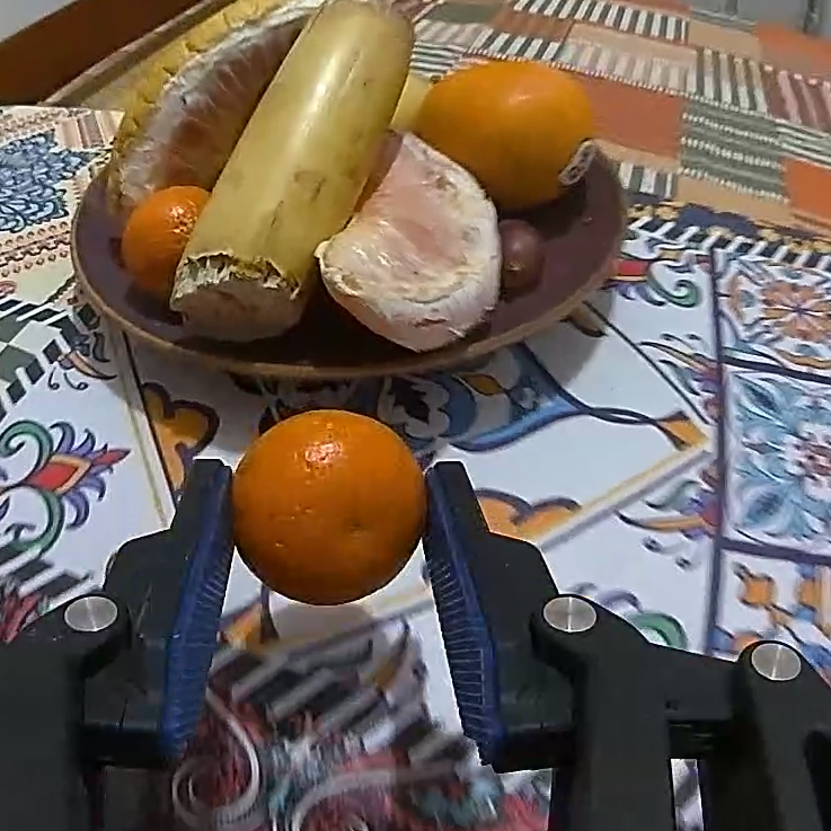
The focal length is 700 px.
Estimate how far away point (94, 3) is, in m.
0.877
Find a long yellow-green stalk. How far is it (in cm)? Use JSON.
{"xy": [309, 166], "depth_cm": 17.4}
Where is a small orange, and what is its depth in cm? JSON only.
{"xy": [328, 506], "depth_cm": 10.6}
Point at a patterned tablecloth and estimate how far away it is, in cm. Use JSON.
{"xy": [816, 459], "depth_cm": 16.2}
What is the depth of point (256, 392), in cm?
20.1
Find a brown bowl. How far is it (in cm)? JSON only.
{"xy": [580, 290], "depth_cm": 18.4}
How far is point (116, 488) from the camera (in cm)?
17.8
